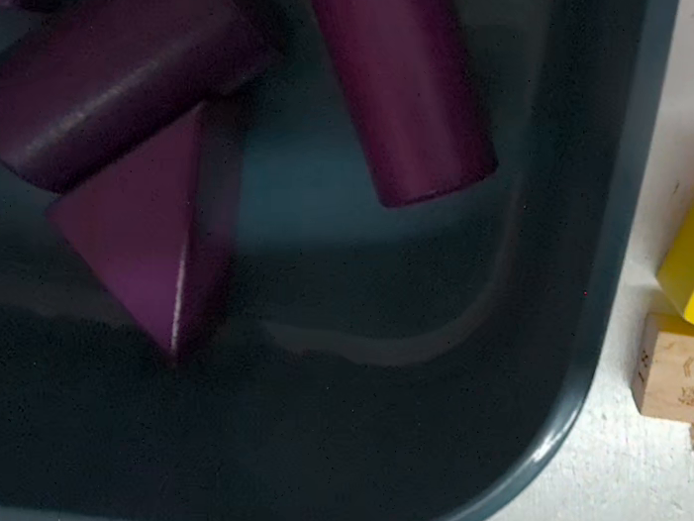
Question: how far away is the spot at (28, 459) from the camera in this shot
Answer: 157 mm.

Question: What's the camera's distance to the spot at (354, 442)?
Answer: 159 mm.

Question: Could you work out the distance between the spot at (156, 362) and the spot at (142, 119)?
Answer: 59 mm.

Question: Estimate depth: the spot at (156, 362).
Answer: 189 mm.

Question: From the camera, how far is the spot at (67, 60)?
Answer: 160 mm.

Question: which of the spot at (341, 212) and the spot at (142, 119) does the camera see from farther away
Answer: The spot at (341, 212).

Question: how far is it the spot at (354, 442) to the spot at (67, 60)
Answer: 95 mm.

